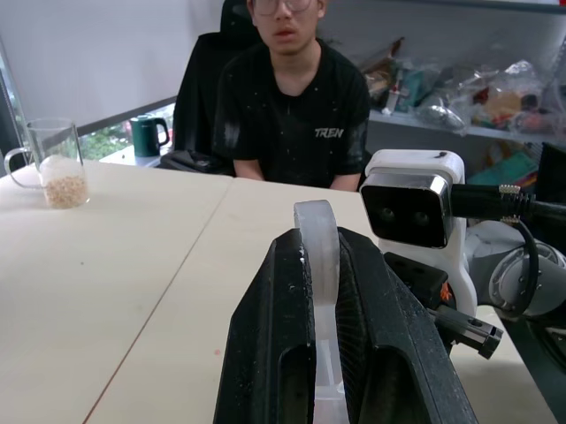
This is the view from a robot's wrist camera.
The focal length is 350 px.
**Who is nearer to the camera, the spot at pixel <61, 169> or the spot at pixel <305, 278>?**
spot at pixel <305, 278>

**Who is nearer to the camera, the spot at pixel <11, 160> or the spot at pixel <330, 57>?**
spot at pixel <11, 160>

**Who is nearer to the camera, the spot at pixel <147, 314> or the spot at pixel <526, 124>?**
spot at pixel <147, 314>

**please estimate depth for the spot at pixel <317, 157>
Give it in m. Number only.**
0.944

